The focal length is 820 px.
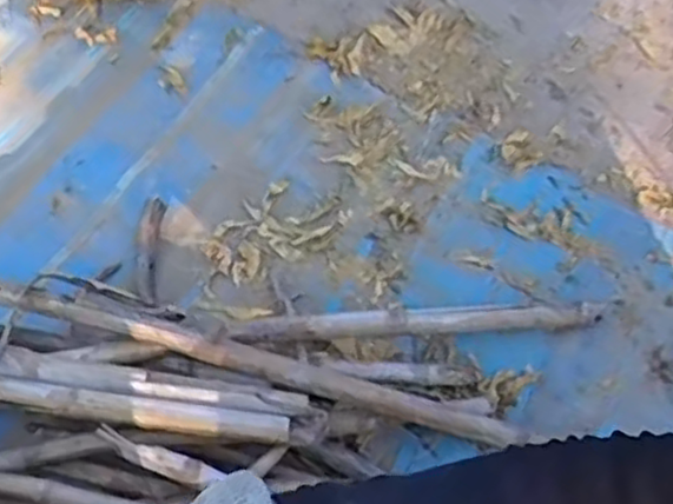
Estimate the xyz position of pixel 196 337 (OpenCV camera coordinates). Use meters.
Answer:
(-0.132, 0.081, 0.764)

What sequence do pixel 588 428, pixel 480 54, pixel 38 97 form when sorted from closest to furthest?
pixel 588 428 → pixel 38 97 → pixel 480 54

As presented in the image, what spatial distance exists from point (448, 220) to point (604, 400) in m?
0.278

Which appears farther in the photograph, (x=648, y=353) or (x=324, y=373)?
(x=648, y=353)

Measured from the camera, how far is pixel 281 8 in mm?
1230

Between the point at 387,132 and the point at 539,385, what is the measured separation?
0.394 metres

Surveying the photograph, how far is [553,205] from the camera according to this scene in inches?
40.86

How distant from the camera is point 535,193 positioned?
105.0 cm

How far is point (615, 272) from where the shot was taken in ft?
3.271

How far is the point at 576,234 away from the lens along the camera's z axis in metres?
1.022

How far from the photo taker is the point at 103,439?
715 mm

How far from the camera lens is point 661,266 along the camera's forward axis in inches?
39.56

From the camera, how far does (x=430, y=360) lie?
2.970ft

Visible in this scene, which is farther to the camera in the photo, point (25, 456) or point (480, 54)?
point (480, 54)

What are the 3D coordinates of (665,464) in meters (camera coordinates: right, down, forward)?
(0.136, 0.088, 0.352)

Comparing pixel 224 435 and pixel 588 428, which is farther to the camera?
pixel 588 428

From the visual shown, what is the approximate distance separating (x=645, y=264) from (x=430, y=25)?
46.9cm

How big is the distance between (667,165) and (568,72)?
20.2cm

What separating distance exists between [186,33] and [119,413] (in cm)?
61.9

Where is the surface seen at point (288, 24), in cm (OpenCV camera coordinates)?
(-7.3, -34.2, 122.4)

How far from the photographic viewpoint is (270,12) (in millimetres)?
1234

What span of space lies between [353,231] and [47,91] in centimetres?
44.8

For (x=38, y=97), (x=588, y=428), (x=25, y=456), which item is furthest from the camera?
(x=38, y=97)
